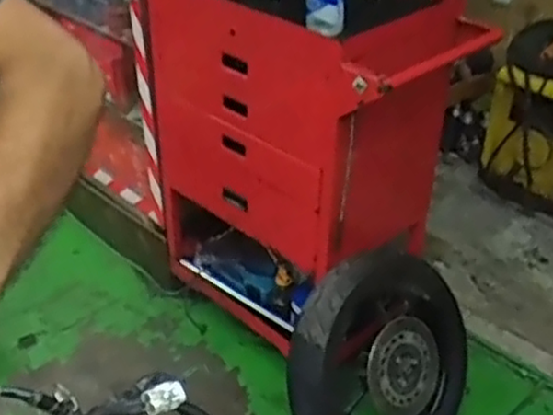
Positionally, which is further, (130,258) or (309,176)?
(130,258)

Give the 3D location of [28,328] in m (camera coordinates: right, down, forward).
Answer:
(-0.710, 0.347, 2.043)

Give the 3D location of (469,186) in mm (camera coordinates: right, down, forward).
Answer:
(611, -67, 2293)

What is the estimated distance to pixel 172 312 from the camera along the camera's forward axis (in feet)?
6.742

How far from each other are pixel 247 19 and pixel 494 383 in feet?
3.549

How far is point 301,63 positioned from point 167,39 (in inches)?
16.90

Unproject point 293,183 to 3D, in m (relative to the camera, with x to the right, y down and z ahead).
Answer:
(0.035, -0.050, 1.519)

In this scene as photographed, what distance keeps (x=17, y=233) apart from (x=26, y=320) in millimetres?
1683

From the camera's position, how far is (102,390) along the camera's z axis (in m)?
1.841

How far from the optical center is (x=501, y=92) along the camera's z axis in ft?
6.602

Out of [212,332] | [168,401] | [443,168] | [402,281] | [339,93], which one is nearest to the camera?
[168,401]

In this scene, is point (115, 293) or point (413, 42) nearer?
point (413, 42)

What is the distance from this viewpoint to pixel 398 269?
161.6cm

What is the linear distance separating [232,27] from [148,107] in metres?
0.430

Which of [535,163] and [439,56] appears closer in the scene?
[439,56]

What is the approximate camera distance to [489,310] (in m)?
1.959

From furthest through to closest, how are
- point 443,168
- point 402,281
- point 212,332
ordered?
point 443,168
point 212,332
point 402,281

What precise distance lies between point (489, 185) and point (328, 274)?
94.3 centimetres

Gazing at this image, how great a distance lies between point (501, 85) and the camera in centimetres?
199.9

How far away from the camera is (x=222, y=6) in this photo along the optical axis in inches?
57.46

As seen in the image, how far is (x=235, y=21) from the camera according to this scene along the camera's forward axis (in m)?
1.442

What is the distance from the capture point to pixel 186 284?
202.6cm

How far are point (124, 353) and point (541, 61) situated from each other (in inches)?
51.99
